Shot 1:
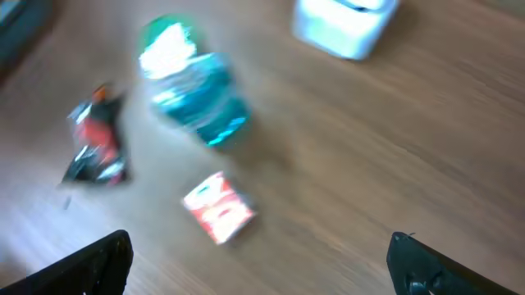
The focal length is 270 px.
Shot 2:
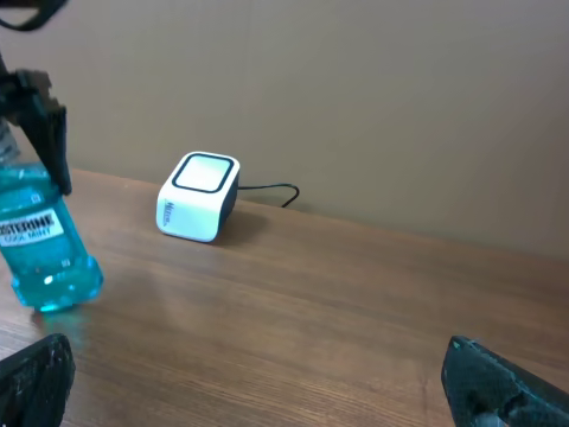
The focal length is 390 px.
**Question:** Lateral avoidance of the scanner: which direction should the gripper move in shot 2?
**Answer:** Right.

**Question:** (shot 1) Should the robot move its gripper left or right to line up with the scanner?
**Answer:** Right.

